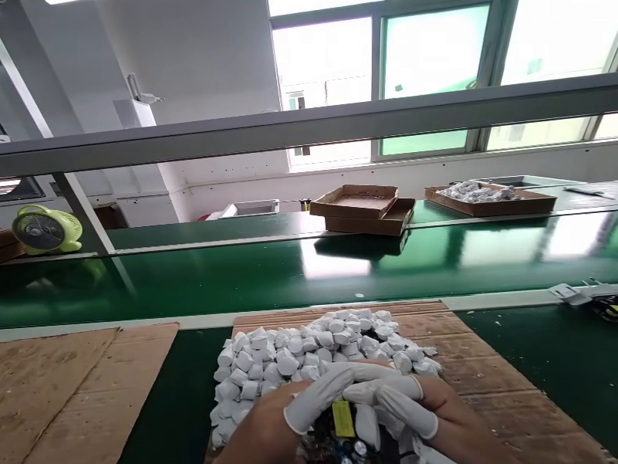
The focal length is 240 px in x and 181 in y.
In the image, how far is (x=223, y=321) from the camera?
0.453 m

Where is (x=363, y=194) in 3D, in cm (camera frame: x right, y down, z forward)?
(24.4, -23.6, 115.5)

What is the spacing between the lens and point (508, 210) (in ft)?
3.137

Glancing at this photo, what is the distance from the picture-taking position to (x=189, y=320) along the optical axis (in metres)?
0.453

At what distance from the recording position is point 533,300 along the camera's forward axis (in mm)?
520

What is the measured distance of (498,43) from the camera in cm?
183.8

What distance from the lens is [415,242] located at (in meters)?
2.695

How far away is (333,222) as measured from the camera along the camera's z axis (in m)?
0.899

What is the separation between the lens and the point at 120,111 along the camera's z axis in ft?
0.991

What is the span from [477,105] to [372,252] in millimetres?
629

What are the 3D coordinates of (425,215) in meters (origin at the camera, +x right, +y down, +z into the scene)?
(0.494, -0.102, 1.141)

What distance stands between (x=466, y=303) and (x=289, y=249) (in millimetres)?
2111

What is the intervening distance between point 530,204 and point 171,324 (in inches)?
47.57

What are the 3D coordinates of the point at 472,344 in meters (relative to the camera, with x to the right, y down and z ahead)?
(0.233, 0.216, 0.409)

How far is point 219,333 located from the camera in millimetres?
430
